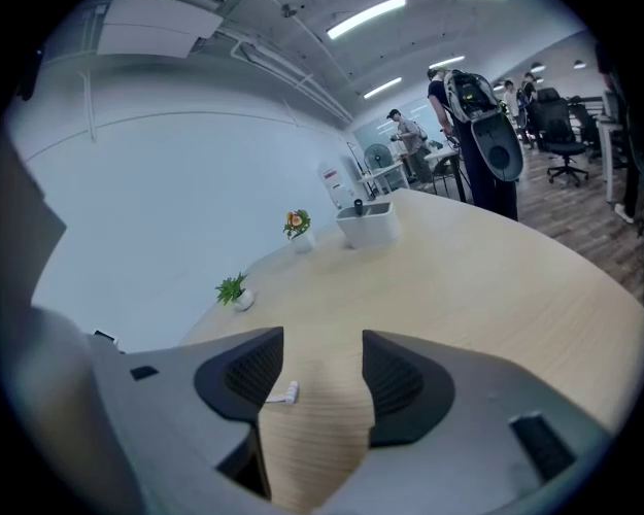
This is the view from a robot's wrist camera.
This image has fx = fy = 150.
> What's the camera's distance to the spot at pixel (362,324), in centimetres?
About 17.8 centimetres.
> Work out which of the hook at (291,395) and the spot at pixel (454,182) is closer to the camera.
Should be the hook at (291,395).
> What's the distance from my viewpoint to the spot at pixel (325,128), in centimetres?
Approximately 335.9 centimetres.
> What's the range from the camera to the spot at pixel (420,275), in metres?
0.189 metres, roughly.
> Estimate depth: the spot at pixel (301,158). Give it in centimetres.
Its depth is about 202.7 centimetres.
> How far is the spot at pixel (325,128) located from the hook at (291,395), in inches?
188.5 inches or so.
